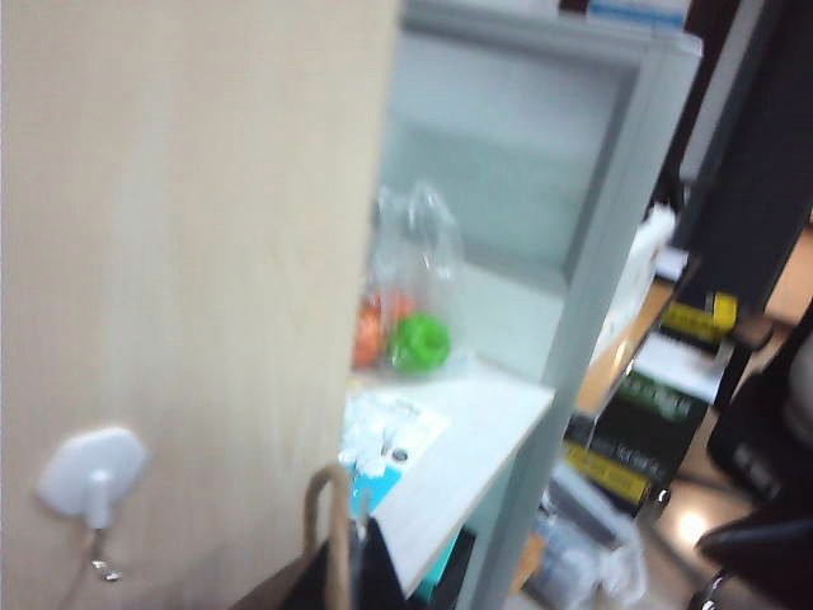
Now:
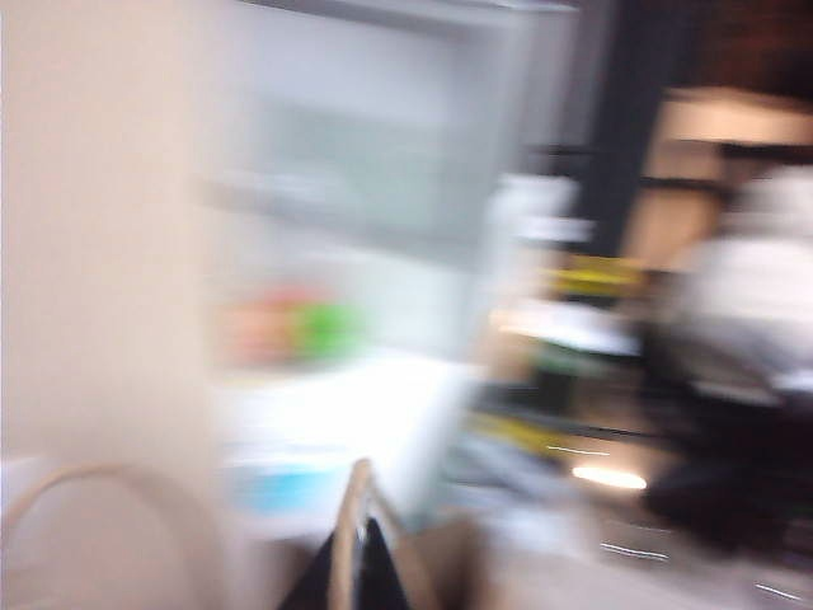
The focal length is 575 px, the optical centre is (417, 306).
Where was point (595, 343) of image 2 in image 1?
[698, 387]
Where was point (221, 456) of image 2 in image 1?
[323, 451]
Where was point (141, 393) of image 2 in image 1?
[265, 384]
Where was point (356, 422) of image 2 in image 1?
[441, 436]
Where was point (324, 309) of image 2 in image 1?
[421, 322]
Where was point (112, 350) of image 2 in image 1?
[246, 342]
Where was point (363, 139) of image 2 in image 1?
[477, 160]
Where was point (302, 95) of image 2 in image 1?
[423, 116]
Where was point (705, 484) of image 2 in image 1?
moved
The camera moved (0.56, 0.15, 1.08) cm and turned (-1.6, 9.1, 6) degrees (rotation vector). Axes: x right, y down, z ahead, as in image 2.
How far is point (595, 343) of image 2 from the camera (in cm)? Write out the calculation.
Same point in image 1: (698, 387)
Lens distortion: small
With the camera's turn undone = (698, 387) rotated by (1.6, -9.1, -6) degrees = (597, 343)
Parallax in x = 597 − 595 = 2 px, too small to triangulate
Depth by eye ≈ 138.0 cm
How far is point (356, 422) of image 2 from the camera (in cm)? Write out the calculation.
Same point in image 1: (441, 436)
Lens distortion: small
With the camera's turn undone = (441, 436) rotated by (1.6, -9.1, -6) degrees = (362, 421)
Parallax in x = 362 − 356 = 6 px, too small to triangulate
Depth by eye ≈ 63.8 cm
